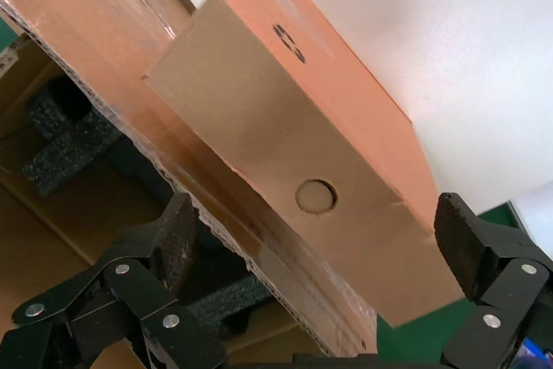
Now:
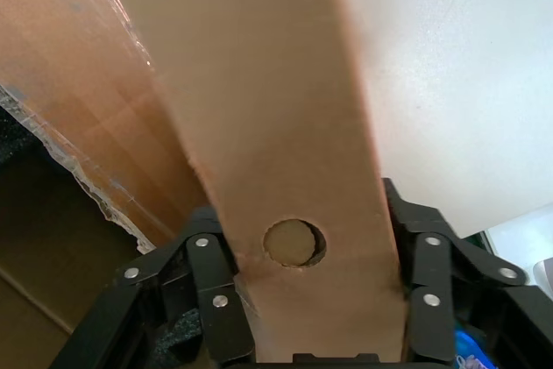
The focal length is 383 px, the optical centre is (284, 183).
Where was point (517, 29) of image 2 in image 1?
[511, 22]
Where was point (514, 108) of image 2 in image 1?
[516, 91]
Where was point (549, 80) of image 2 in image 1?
[546, 64]
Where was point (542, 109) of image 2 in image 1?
[542, 91]
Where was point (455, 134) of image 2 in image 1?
[463, 119]
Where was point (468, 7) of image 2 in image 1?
[464, 7]
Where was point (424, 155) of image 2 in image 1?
[437, 140]
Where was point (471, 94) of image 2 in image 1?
[474, 82]
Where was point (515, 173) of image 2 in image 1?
[524, 151]
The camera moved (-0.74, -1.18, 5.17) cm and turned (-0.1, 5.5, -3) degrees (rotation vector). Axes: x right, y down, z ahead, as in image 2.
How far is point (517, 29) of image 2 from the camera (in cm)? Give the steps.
Same point in image 1: (511, 22)
Lens distortion: small
Without the rotation = (511, 22) rotated by (0.1, -5.5, 3) degrees = (472, 40)
Parallax in x = 472 − 517 = -45 px
Pixels from centre = 472 − 284 = 188 px
Depth = (focal length × move right − pixels from centre × move ahead) ÷ parallax = (383 × (-0.74) − 188 × 5.17) ÷ (-45) = (-283.42 − 971.96) ÷ (-45) = -1255.38 ÷ (-45) = 27.9 cm
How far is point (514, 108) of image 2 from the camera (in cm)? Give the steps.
Same point in image 1: (516, 91)
Lens distortion: small
Without the rotation = (516, 91) rotated by (0.1, -5.5, 3) degrees = (473, 106)
Parallax in x = 473 − 514 = -41 px
Pixels from centre = 473 − 284 = 189 px
Depth = (focal length × move right − pixels from centre × move ahead) ÷ parallax = (383 × (-0.74) − 189 × 5.17) ÷ (-41) = (-283.42 − 977.13) ÷ (-41) = -1260.55 ÷ (-41) = 30.7 cm
